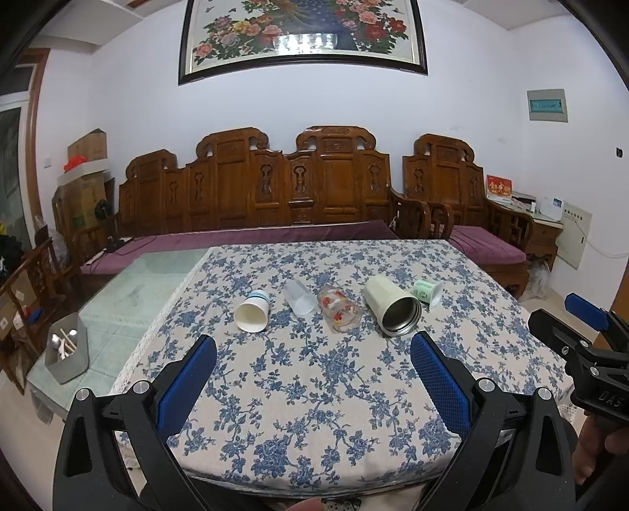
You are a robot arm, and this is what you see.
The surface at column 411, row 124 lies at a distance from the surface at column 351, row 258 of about 4.2 feet.
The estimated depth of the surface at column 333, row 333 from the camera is 1.6 feet.
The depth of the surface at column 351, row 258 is 2.6 feet.
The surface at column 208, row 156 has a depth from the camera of 4.7 feet.
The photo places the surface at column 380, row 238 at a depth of 4.2 feet.
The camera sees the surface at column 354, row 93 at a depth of 4.3 feet.
